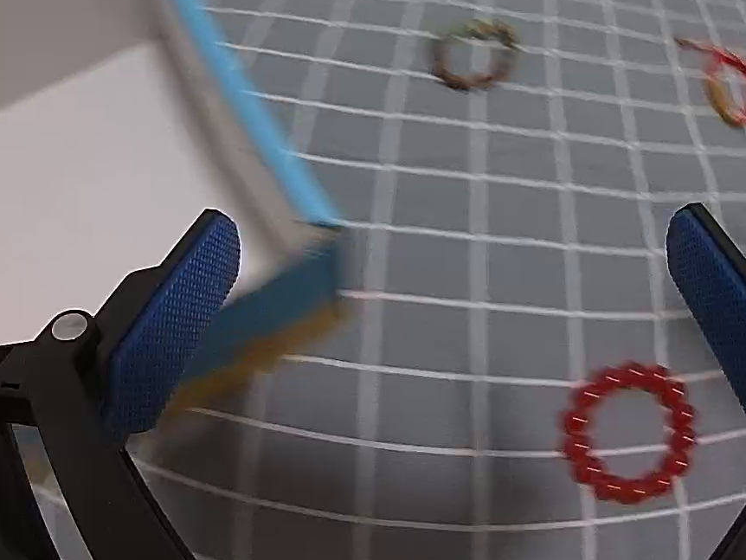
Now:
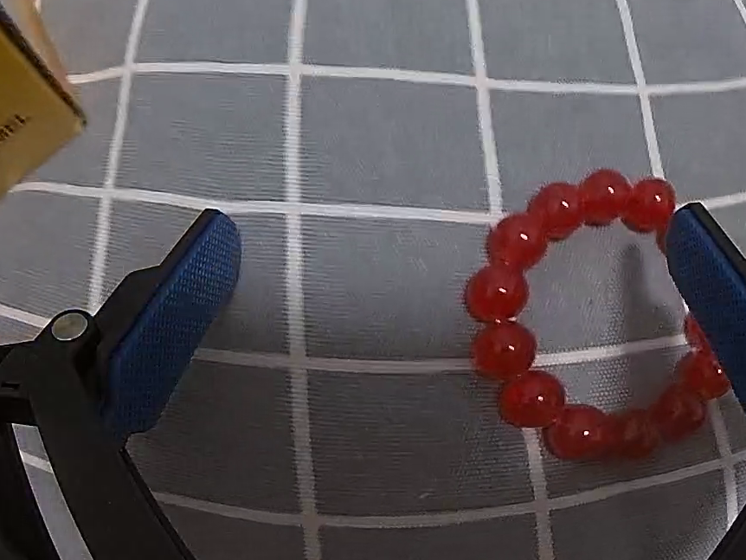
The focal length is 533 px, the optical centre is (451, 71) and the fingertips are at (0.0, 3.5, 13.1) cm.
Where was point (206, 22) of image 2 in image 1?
[421, 271]
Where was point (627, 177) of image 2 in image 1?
[648, 365]
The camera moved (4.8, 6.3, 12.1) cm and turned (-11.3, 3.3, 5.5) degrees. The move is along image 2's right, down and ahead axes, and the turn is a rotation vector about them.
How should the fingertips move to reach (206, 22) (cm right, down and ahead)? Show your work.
Same point in image 1: (421, 271)
Lens distortion: too large to triangulate
Depth by eye ≈ 14.2 cm
Right of the camera ≈ -7.1 cm
Down from the camera ≈ -1.4 cm
From the fingertips = (right, down, depth) - fingertips = (-7.1, -1.4, 14.2) - (0.0, 3.5, 13.1) = (-7.1, -4.9, 1.1) cm
Would closing now pinch that exact spot? no
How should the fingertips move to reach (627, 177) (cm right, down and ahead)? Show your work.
Same point in image 1: (648, 365)
Lens distortion: too large to triangulate
Depth by eye ≈ 13.6 cm
Right of the camera ≈ 4.7 cm
Down from the camera ≈ 2.8 cm
From the fingertips = (right, down, depth) - fingertips = (4.7, 2.8, 13.6) - (0.0, 3.5, 13.1) = (4.7, -0.7, 0.5) cm
Would closing now pinch that exact spot? maybe
